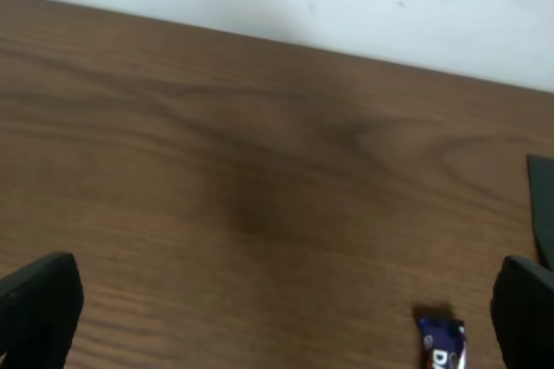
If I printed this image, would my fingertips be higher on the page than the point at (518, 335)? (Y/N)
Y

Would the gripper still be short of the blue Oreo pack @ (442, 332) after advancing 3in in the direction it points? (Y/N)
Y

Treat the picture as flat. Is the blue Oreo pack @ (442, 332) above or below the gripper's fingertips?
below

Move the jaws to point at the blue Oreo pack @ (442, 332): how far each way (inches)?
right 4.6, down 8.4

